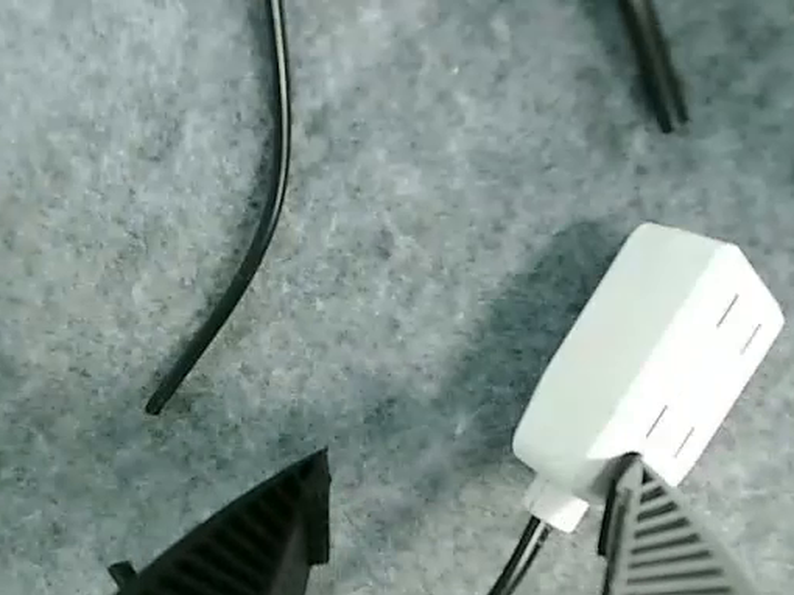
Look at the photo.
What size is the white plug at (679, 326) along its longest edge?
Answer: 0.057m
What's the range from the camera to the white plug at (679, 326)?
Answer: 0.121m
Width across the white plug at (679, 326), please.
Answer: 0.034m
